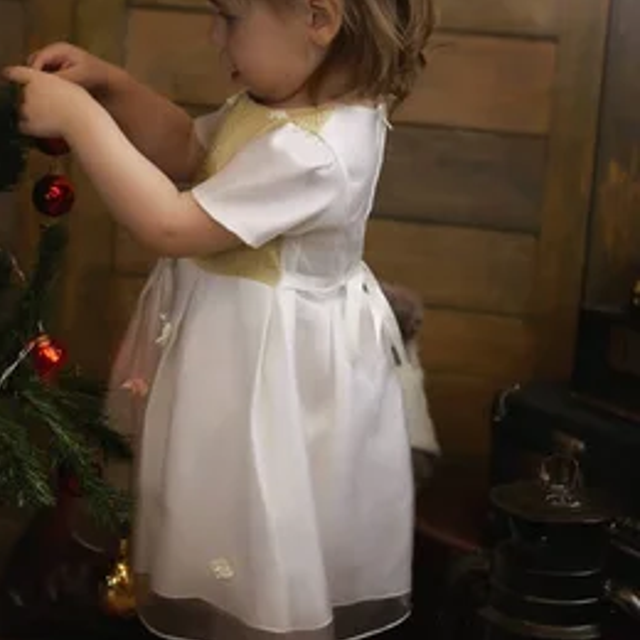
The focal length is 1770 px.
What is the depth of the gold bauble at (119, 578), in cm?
187.4
